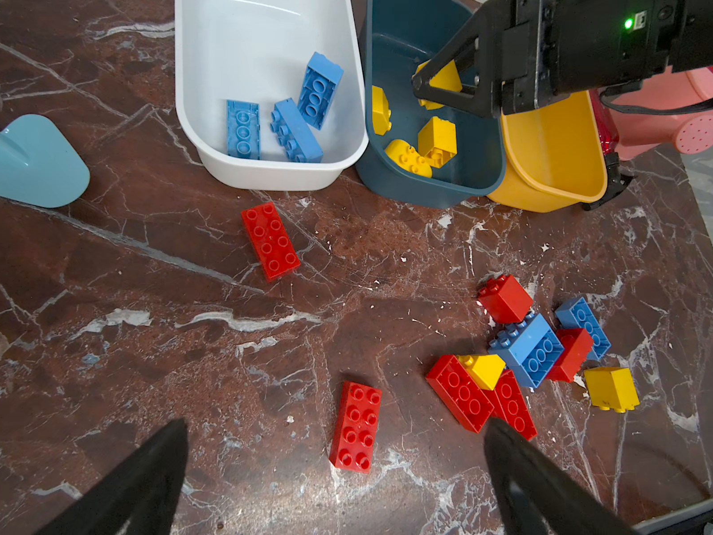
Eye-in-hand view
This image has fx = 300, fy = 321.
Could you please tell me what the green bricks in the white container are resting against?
Those bricks are blue, not green.
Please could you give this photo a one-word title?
Sorting
Is the flat red lego at pixel (356, 426) nearer the camera than the spot at (411, 386), or is it the reverse?
The flat red lego at pixel (356, 426), it seems.
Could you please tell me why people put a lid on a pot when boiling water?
A lid traps heat, so the water boils faster and uses less energy.
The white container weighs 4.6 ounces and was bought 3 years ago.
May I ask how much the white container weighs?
4.6 ounces
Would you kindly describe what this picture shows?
A robot arm reaches into a dark teal container of yellow toy bricks, beside other containers and loose bricks on a brown marbled surface.
